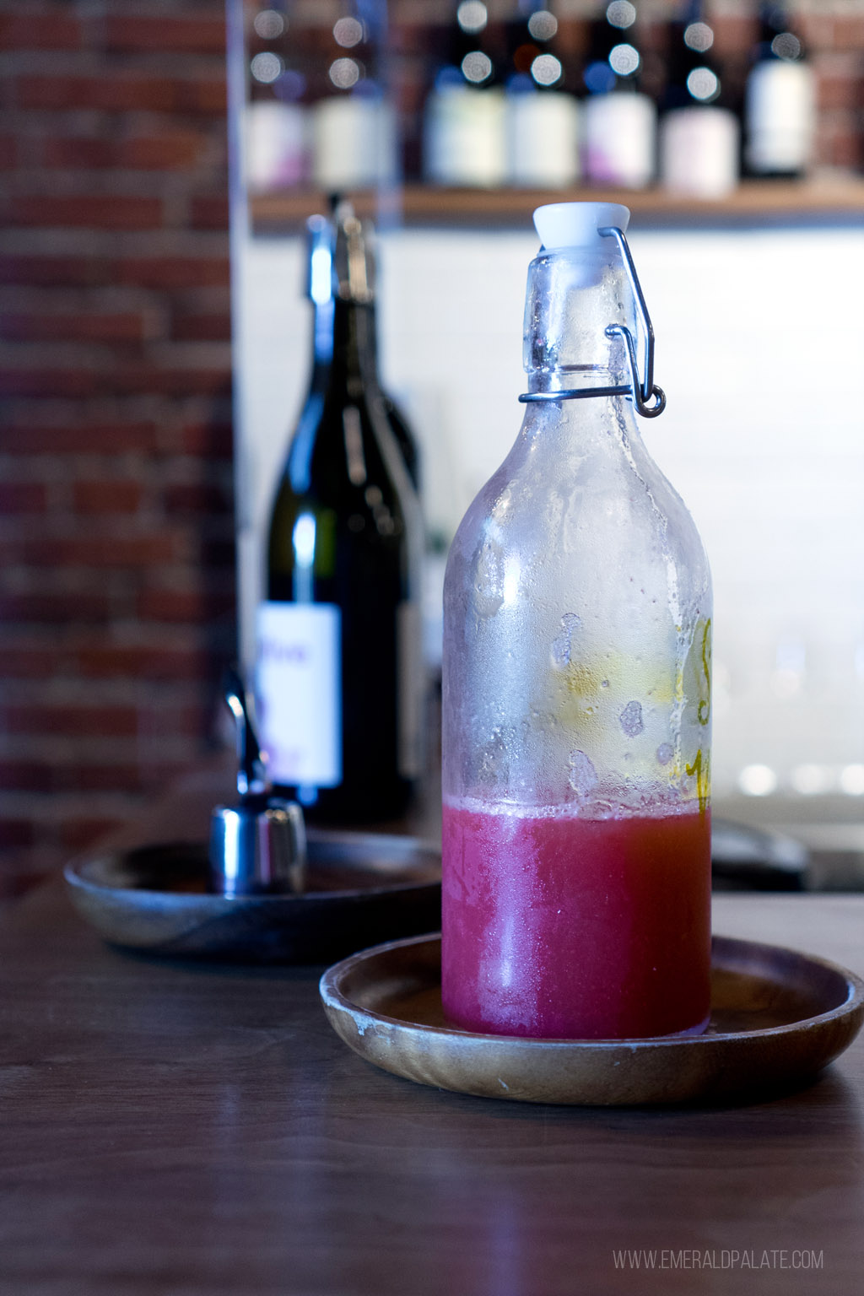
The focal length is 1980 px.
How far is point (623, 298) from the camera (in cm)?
62.2
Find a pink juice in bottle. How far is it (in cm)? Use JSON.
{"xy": [576, 921], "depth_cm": 60.4}
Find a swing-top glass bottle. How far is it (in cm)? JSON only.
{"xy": [578, 689], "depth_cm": 60.9}
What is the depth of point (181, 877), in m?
0.873
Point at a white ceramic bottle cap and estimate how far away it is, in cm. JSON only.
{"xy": [576, 223], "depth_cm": 61.3}
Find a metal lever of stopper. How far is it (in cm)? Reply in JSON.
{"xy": [623, 332], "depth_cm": 61.6}
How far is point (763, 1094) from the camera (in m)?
0.597
